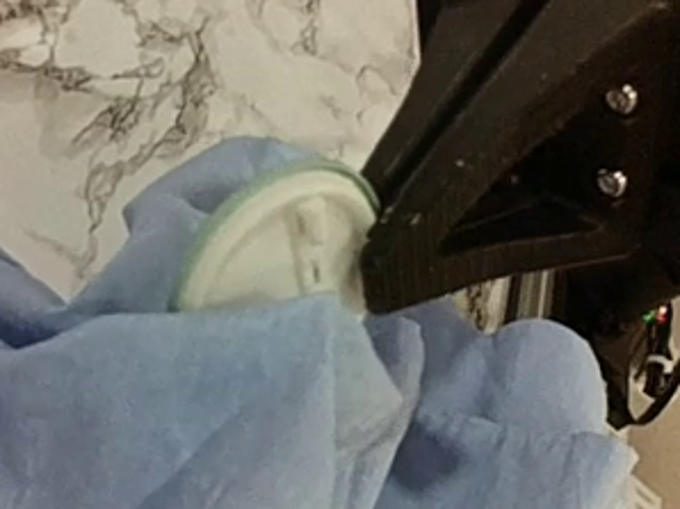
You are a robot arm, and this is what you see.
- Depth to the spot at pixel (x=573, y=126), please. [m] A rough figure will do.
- Approximately 0.15 m
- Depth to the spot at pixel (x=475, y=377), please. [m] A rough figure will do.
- Approximately 0.34 m
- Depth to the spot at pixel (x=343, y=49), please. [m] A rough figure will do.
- Approximately 0.45 m
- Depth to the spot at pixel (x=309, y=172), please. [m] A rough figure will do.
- Approximately 0.12 m
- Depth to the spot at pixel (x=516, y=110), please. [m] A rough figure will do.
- Approximately 0.13 m
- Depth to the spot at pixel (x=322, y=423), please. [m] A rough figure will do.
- Approximately 0.11 m
